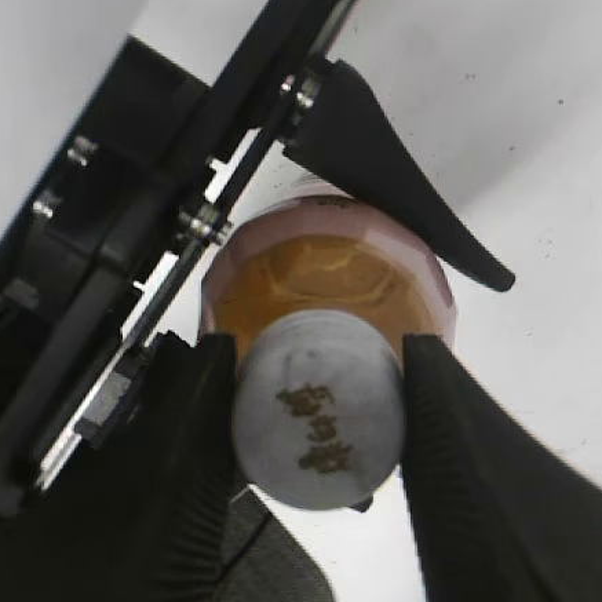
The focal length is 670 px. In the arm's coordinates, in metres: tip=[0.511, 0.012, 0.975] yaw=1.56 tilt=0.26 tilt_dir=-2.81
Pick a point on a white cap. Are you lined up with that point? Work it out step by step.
White cap: at (321, 423)
Going straight down, the gripper lands at: (322, 388)
Error right in the picture ≈ 0.001 m
Error up in the picture ≈ 0.001 m
Picture right, in the arm's axes = (cos(yaw), sin(yaw)) = (cos(1.56), sin(1.56)) = (0.011, 1.000)
Picture up, in the arm's axes = (-sin(yaw), cos(yaw)) = (-1.000, 0.011)
Move = error right * picture right + error up * picture up = 0.001 * (0.011, 1.000) + 0.001 * (-1.000, 0.011) = (-0.001, 0.001) m
Goal = tip + move = (0.511, 0.012) + (-0.001, 0.001) = (0.510, 0.013) m
Length of the move = sqrt((-0.001)^2 + 0.001^2) = 0.001 m
Lined up (within 0.02 m)? 0.001 < 0.02, so yes
